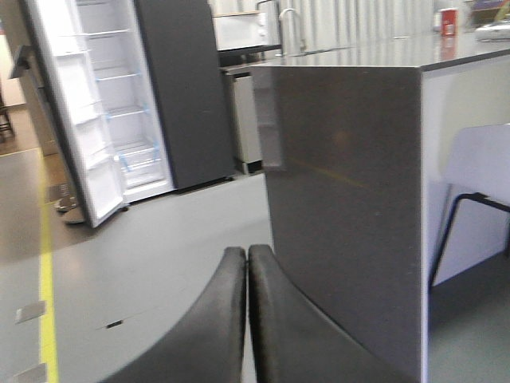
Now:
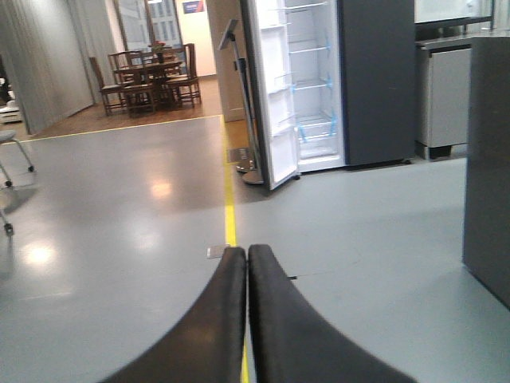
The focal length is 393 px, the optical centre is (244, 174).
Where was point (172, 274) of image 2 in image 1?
out of view
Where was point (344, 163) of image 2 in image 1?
[173, 188]
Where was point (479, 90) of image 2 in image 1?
[261, 116]
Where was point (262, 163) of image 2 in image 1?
[80, 200]
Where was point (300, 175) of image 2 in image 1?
[128, 206]
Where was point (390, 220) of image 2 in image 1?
[215, 239]
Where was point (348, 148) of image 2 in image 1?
[174, 171]
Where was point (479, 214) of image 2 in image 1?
[279, 224]
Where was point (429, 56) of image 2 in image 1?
[234, 80]
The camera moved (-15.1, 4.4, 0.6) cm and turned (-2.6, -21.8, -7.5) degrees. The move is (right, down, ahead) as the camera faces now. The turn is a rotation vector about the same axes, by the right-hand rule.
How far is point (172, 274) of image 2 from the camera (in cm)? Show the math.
Same point in image 1: out of view, so can't triangulate
Depth ~ 187.4 cm
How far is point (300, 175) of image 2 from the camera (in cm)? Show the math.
Same point in image 1: (128, 206)
Lens distortion: small
Corrected for the turn = (128, 206) rotated by (2.6, 21.8, 7.5) degrees = (279, 182)
Disparity in x = 279 - 300 = -21 px
Pixels from centre = 279 - 244 = 35 px
Depth = (focal length * move right - pixels from centre * move ahead) / disparity = (393 * (-15.1) - 35 * 0.6) / (-21) = (-5934.3 - 21) / (-21) = -5955.3 / (-21) = 283.6 cm
